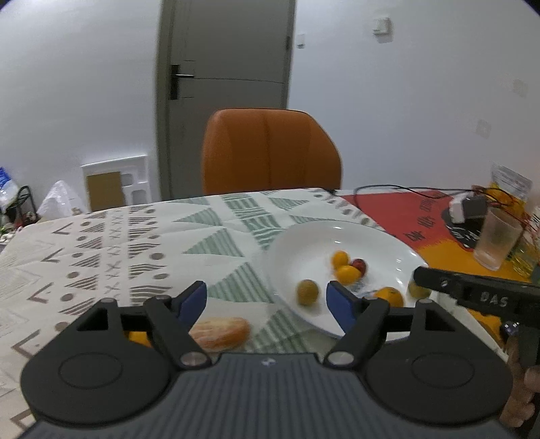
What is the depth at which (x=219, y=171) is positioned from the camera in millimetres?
636

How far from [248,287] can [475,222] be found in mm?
594

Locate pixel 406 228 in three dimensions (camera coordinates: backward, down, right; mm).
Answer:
(-449, 6, 278)

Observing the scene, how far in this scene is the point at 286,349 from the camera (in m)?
0.210

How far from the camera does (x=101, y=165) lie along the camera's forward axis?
130.5cm

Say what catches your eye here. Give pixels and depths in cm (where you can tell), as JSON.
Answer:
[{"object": "white plate", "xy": [304, 243], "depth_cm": 32.4}, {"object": "yellow-green fruit", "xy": [308, 292], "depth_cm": 24.8}, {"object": "orange chair", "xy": [270, 152], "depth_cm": 78.2}, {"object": "glass", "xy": [494, 240]}, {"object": "red fruit", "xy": [359, 265], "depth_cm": 29.4}]

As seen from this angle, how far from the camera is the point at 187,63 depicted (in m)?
1.256

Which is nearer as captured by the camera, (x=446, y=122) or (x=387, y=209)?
(x=387, y=209)

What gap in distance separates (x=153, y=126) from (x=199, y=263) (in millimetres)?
1409

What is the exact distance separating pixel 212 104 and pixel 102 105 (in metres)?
0.722

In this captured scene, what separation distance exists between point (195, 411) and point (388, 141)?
43.61 inches

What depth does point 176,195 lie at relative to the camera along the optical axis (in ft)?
5.380

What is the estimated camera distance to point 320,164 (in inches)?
31.87

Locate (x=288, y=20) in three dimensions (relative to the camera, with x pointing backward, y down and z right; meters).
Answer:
(-1.318, -1.437, 0.144)

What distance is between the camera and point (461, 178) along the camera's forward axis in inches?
25.46

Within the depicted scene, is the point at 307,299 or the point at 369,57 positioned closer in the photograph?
the point at 307,299

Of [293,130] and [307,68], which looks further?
[307,68]

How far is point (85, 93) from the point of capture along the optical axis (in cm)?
106.7
